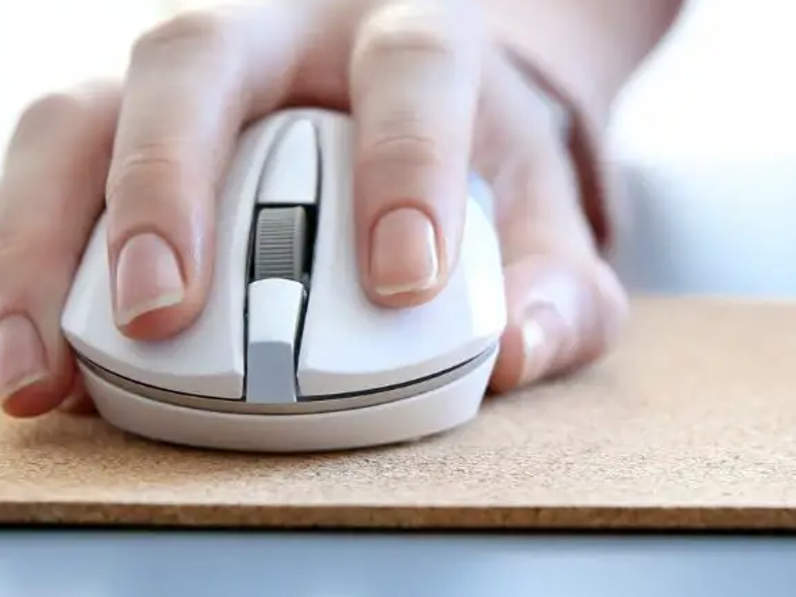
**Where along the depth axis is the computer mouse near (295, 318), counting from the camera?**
That's 15.3 in.

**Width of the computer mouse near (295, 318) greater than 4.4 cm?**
Yes

